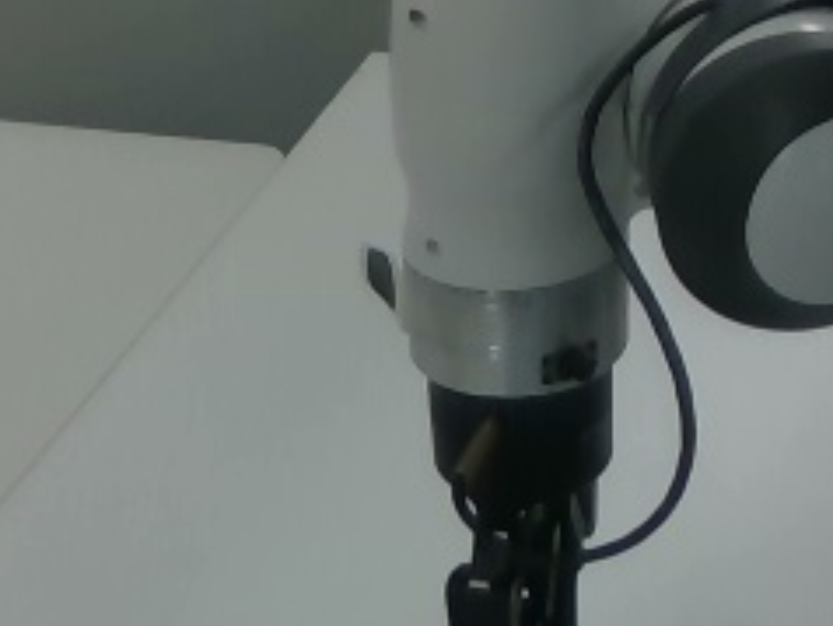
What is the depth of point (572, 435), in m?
0.840
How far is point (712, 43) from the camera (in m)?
0.719
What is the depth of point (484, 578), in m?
0.853
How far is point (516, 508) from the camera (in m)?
0.855
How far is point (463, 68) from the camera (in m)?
0.743
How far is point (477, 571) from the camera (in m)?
0.857
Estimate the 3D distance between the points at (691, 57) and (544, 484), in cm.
18.6
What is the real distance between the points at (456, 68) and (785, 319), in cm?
14.4
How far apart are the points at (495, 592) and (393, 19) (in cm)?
22.5
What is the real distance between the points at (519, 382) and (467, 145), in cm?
9.9
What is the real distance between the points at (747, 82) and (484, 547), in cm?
24.0
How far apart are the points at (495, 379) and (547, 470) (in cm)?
5.1
